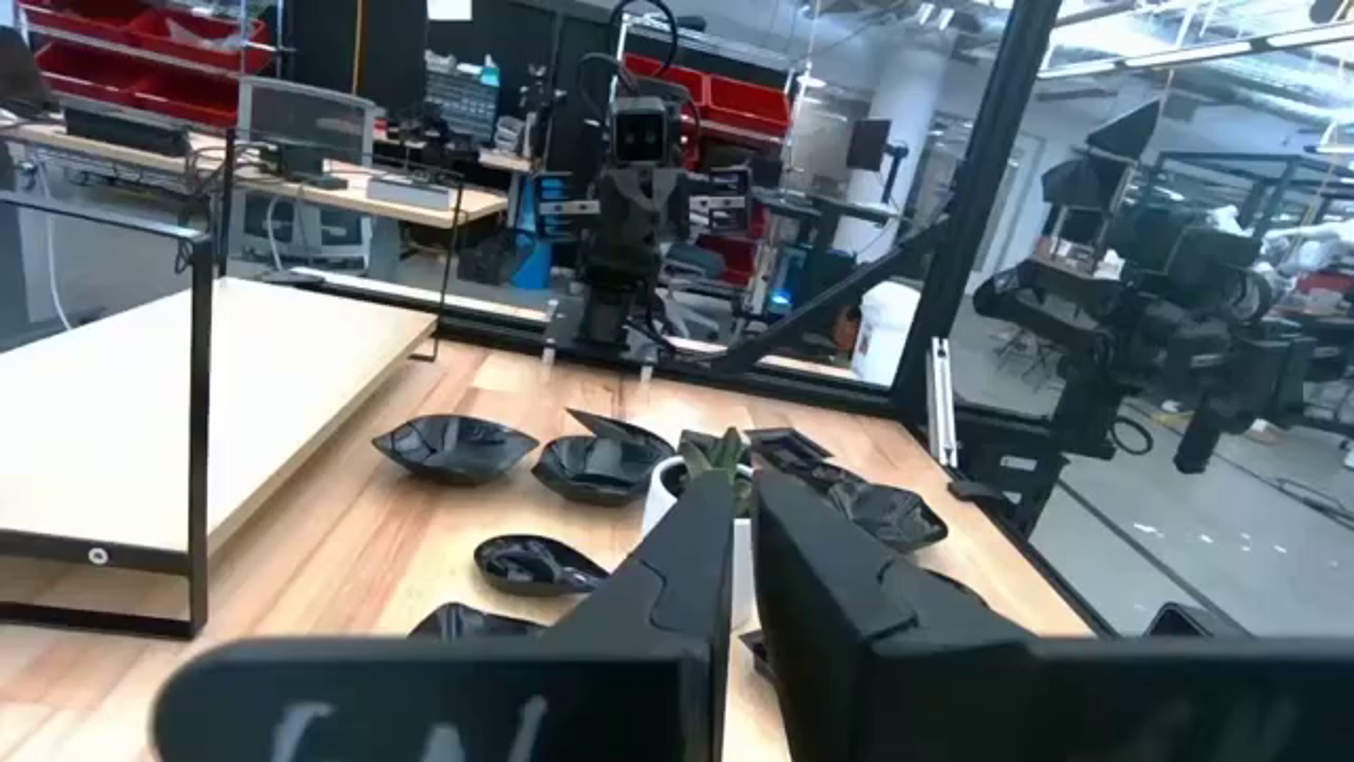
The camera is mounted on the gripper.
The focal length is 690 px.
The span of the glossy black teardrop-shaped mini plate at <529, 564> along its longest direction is 6.8 centimeters.
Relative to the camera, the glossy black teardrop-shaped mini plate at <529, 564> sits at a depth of 38.4 centimeters.
